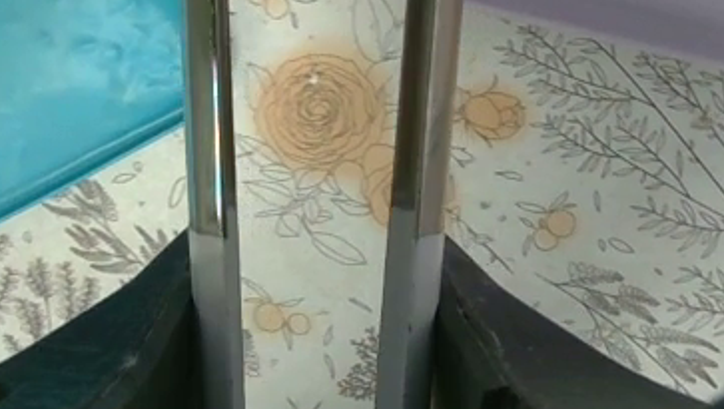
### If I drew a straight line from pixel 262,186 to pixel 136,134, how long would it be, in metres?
0.046

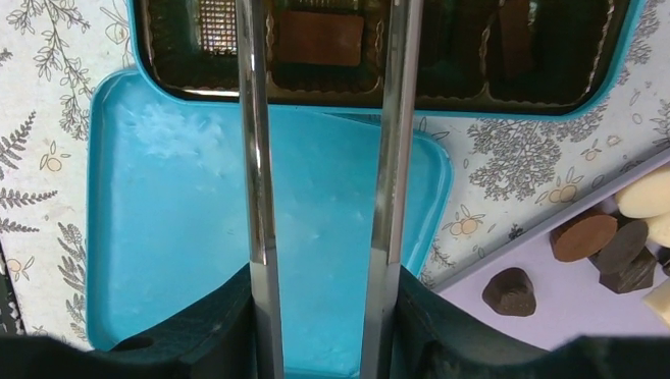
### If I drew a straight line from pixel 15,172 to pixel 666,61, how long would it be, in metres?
0.343

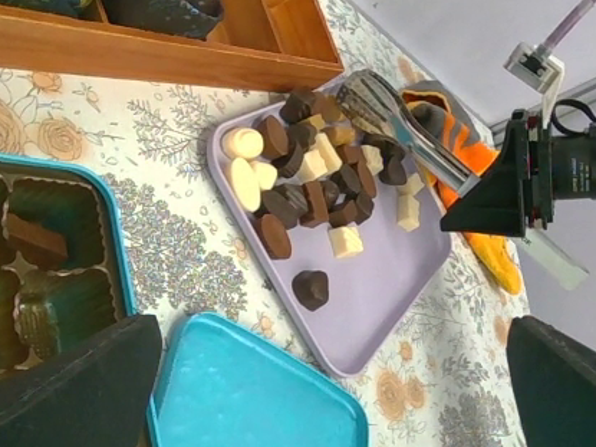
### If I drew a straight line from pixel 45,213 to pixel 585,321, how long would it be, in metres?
0.782

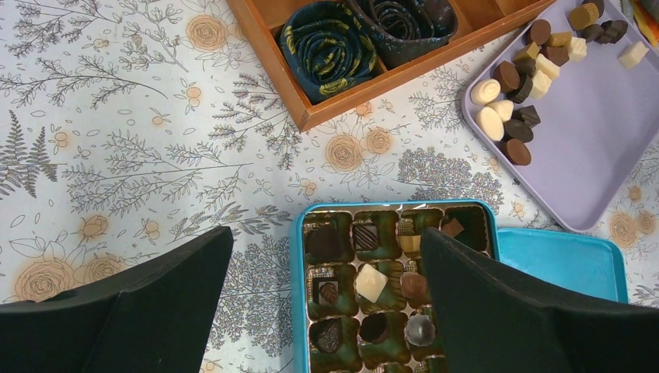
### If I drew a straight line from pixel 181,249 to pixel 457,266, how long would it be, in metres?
0.090

